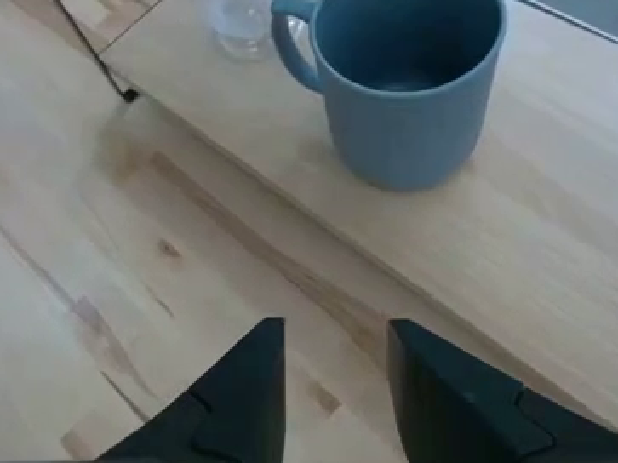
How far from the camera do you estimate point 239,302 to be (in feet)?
1.149

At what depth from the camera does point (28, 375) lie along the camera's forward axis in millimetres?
350

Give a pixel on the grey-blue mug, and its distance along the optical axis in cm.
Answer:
(411,68), 32.1 cm

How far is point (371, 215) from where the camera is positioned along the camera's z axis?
1.024 ft

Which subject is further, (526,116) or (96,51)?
(96,51)

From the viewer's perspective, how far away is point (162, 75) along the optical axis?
0.383m

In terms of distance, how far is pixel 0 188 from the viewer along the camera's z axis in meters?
0.422

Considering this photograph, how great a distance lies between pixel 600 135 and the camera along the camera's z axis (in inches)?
12.30

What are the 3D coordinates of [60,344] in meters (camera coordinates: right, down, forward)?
(-0.162, 0.074, 0.356)

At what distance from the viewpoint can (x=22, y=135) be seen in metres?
0.443

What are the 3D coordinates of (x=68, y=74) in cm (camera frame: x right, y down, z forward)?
(-20.2, -13.2, 46.5)

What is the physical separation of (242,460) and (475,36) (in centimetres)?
26.1

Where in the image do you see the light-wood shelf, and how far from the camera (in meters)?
(572, 234), 0.290 meters

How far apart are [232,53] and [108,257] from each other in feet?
0.538

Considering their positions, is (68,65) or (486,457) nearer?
(486,457)

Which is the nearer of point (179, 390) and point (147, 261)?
point (179, 390)

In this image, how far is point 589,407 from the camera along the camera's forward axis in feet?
0.827

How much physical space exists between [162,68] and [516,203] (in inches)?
9.80

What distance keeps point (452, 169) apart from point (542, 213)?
0.173 feet
